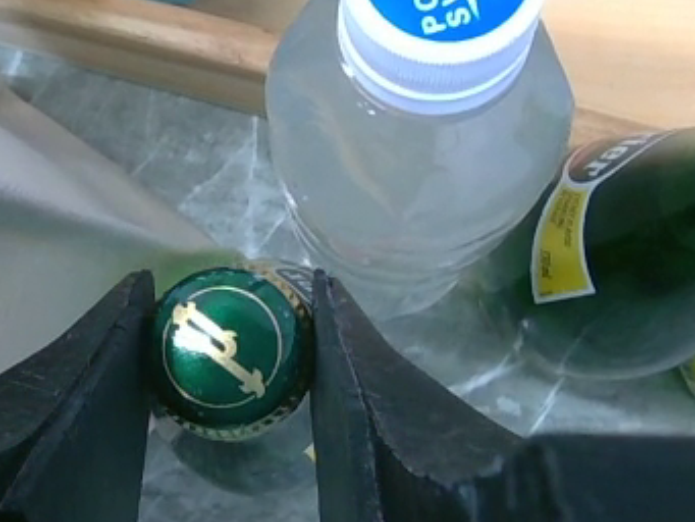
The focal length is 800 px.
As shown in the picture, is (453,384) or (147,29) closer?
(147,29)

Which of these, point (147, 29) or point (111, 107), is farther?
point (111, 107)

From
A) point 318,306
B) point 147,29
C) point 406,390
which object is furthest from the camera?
point 147,29

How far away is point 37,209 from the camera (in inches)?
5.08

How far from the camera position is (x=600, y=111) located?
1.052ft

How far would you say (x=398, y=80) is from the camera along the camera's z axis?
0.399ft

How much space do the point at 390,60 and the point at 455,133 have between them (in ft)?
0.097

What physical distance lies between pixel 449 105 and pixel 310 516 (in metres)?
0.073

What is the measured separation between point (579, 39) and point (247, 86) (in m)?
0.135

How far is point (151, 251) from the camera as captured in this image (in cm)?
18.9

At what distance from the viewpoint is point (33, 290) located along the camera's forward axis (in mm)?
155

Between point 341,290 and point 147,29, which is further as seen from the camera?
point 147,29

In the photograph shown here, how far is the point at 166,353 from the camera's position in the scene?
122 millimetres

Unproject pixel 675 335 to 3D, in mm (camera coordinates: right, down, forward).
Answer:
(80, 18, 208)

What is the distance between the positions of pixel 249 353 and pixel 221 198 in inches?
8.13

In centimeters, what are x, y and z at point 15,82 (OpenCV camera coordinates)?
(-14.4, -7.7, 32.9)

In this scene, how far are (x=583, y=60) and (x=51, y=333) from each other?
0.787ft

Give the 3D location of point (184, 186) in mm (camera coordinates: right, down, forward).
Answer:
(-67, -30, 322)

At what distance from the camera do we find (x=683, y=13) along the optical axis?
326 mm

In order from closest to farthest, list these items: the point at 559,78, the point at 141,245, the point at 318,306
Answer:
the point at 318,306, the point at 559,78, the point at 141,245

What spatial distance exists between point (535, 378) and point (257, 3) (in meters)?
0.186

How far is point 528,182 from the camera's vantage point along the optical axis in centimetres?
16.0

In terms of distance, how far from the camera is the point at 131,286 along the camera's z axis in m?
0.134
